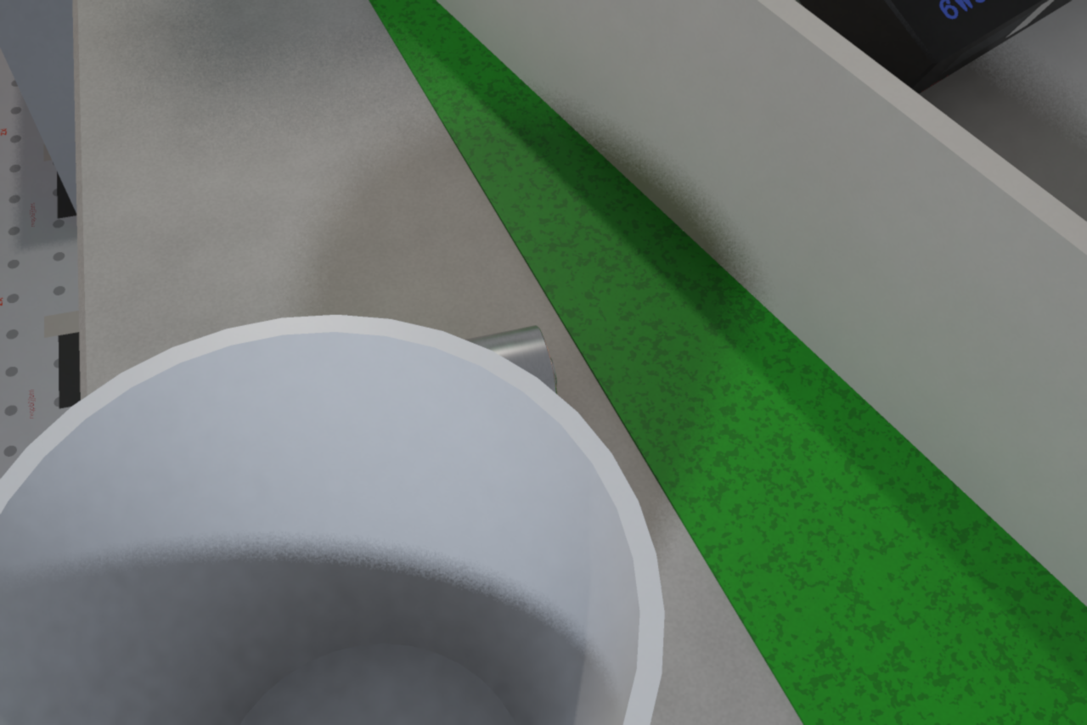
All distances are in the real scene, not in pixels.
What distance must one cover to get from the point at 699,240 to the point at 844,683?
0.358 ft

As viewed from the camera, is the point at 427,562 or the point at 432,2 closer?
the point at 427,562

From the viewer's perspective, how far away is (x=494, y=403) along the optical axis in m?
0.176

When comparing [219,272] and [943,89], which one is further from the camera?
[943,89]

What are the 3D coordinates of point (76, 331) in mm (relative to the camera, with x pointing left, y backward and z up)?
(539, -1439, 36)

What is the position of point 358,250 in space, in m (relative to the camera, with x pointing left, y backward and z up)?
(0.044, -0.295, 0.027)

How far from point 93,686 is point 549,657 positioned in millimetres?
69

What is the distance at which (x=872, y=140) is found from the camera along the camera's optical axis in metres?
0.225

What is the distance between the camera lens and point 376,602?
22.6 cm

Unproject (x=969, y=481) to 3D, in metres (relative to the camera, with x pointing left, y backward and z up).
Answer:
(-0.087, -0.255, -0.024)

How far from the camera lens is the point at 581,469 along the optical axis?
0.548 ft

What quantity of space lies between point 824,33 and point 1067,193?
0.108 meters

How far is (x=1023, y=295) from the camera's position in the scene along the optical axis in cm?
21.4

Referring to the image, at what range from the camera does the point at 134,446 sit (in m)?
0.176

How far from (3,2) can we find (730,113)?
3.861ft

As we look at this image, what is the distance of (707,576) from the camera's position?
0.248 m

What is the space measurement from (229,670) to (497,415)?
0.079m

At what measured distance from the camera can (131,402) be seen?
0.172 meters

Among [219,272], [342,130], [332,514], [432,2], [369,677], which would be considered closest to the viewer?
[332,514]

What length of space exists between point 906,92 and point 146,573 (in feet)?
0.492

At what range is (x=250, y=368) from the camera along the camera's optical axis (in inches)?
7.02

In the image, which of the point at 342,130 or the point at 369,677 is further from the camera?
the point at 342,130

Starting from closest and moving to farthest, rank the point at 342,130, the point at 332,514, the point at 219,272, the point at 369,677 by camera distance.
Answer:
the point at 332,514, the point at 369,677, the point at 219,272, the point at 342,130
